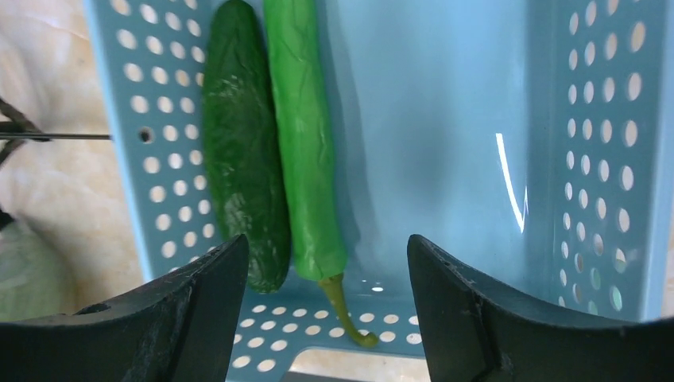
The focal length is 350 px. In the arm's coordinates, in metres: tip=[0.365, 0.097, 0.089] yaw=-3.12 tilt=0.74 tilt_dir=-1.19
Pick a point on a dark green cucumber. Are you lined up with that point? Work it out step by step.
Dark green cucumber: pixel (242, 158)
Going straight down, the gripper lands at: (364, 206)
Offset right in the image: about -0.063 m
Offset up in the image: about 0.030 m
Image right, in the arm's axes = (cos(yaw), sin(yaw)) = (cos(-3.12), sin(-3.12)) = (-1.000, -0.022)
Image up, in the arm's axes = (-sin(yaw), cos(yaw)) = (0.022, -1.000)
Move = offset right * image right + offset up * image up = -0.063 * (-1.000, -0.022) + 0.030 * (0.022, -1.000) = (0.064, -0.029) m
Target = tip + move = (0.365, 0.097) + (0.064, -0.029) = (0.429, 0.068) m
Distance to move = sqrt(0.064^2 + (-0.029)^2) = 0.070 m
Lined up (within 0.02 m)? 0.070 >= 0.02, so no
